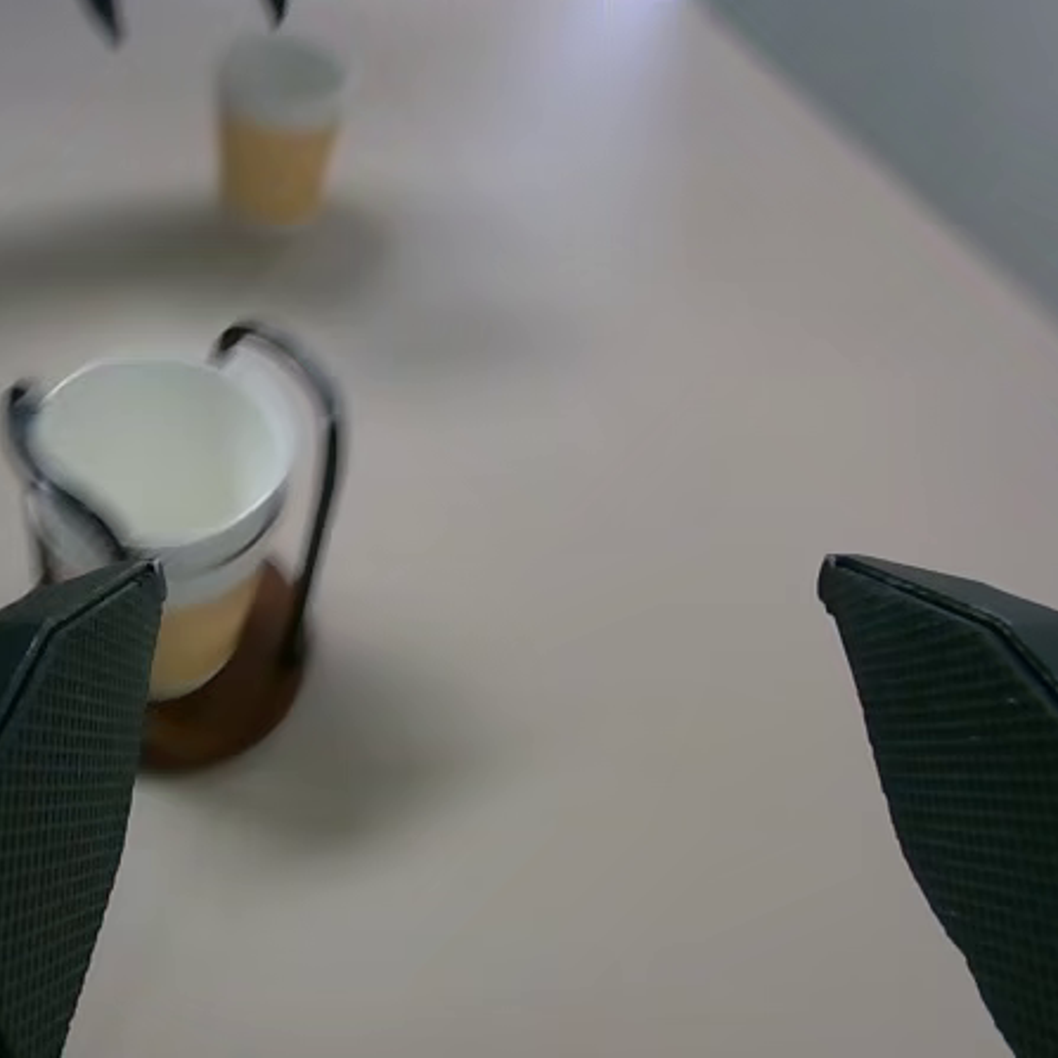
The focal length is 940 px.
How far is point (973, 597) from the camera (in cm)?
8.2
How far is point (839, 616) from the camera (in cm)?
10.2
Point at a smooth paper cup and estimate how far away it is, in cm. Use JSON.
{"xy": [278, 81], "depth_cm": 48.8}
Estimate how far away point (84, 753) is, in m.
0.079
